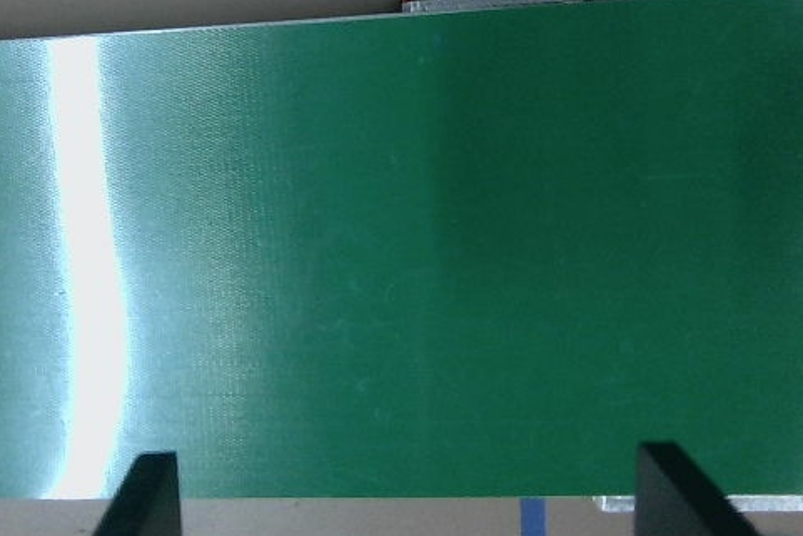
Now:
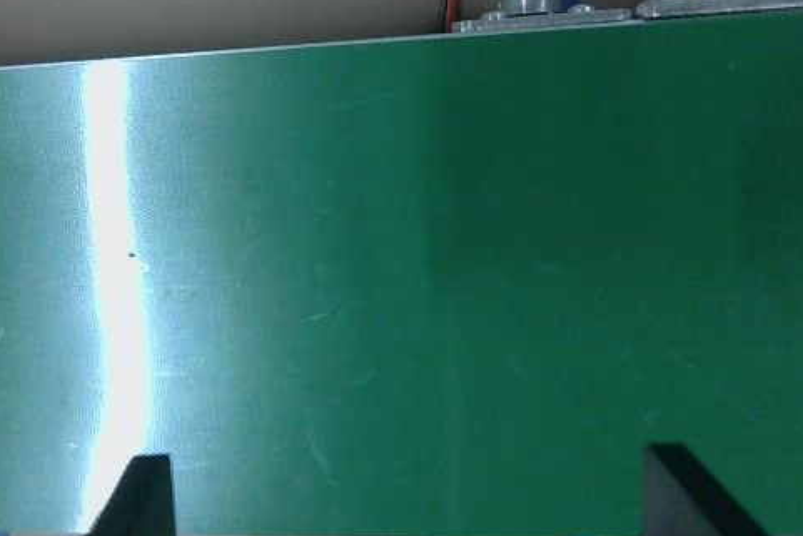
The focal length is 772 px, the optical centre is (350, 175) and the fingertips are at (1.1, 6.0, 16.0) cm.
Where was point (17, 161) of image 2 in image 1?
out of view
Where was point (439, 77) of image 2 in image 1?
[400, 55]
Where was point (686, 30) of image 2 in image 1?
[622, 11]
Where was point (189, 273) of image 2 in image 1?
[166, 251]
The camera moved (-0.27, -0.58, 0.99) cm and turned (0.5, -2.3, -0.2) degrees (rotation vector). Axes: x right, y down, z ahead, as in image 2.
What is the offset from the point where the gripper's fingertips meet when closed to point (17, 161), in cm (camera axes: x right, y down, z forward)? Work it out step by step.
Match in image 1: out of view, so can't triangulate
Estimated depth ≈ 23.9 cm
Right of the camera = (x − centre x) × depth ÷ focal length = (17 − 350) × 23.9 ÷ 772 = -10.3 cm
Down from the camera = (y − centre y) × depth ÷ focal length = (161 − 175) × 23.9 ÷ 772 = -0.4 cm
From the fingertips = (right, down, depth) − fingertips = (-10.3, -0.4, 23.9) − (1.1, 6.0, 16.0) = (-11.4, -6.4, 7.9) cm
Between the fingers? no
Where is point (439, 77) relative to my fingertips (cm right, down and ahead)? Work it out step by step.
Match in image 1: (400, 55)
Lens distortion: small
With the camera's turn undone = (400, 55) rotated by (-0.5, 2.3, 0.2) degrees = (432, 62)
Parallax in y = 62 − 77 = -15 px
Pixels from centre = 62 − 175 = -113 px
Depth = (focal length × move down − pixels from centre × move ahead) ÷ parallax = (772 × (-0.58) − (-113) × 0.99) ÷ (-15) = (-447.76 − (-111.87)) ÷ (-15) = -335.89 ÷ (-15) = 22.4 cm
Right of the camera = (x − centre x) × depth ÷ focal length = (439 − 350) × 22.4 ÷ 772 = 2.6 cm
Down from the camera = (y − centre y) × depth ÷ focal length = (77 − 175) × 22.4 ÷ 772 = -2.8 cm
From the fingertips = (right, down, depth) − fingertips = (2.6, -2.8, 22.4) − (1.1, 6.0, 16.0) = (1.5, -8.8, 6.4) cm
Between the fingers? no
